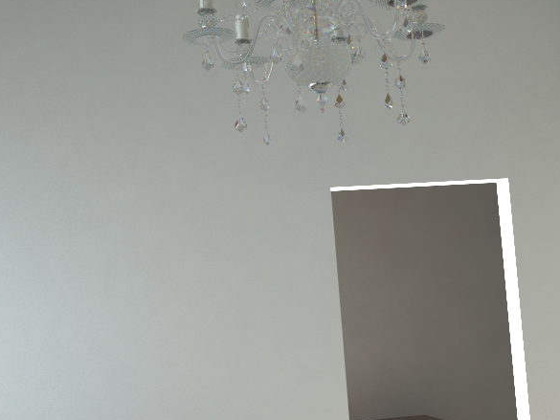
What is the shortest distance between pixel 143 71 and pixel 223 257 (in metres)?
0.93

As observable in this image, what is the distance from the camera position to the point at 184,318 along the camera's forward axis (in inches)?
150

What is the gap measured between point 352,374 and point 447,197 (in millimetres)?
1384

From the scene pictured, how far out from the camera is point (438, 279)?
5.85 meters

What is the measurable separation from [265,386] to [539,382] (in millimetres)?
1356

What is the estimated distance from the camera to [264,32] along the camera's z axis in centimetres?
205

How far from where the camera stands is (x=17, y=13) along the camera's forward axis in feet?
12.6

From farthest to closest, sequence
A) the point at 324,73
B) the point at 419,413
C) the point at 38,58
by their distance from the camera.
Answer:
1. the point at 419,413
2. the point at 38,58
3. the point at 324,73

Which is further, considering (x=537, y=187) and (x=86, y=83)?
(x=537, y=187)

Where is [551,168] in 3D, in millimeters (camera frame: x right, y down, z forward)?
(1340, -199, 4320)

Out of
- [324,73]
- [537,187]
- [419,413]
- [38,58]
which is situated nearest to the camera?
[324,73]

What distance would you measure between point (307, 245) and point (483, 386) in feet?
8.06

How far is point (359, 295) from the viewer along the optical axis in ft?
18.7

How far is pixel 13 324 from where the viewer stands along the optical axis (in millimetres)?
3651

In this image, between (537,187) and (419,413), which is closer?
(537,187)

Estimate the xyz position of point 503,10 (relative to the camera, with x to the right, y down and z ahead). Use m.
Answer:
(1.10, -0.98, 4.37)

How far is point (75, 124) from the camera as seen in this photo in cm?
382

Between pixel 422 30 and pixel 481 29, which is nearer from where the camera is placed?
pixel 422 30

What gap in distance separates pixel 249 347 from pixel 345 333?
188 centimetres

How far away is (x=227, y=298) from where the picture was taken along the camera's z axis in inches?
153

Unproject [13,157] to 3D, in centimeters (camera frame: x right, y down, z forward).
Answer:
(-119, -24, 375)

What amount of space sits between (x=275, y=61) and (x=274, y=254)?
1.99 metres

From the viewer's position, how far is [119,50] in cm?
391
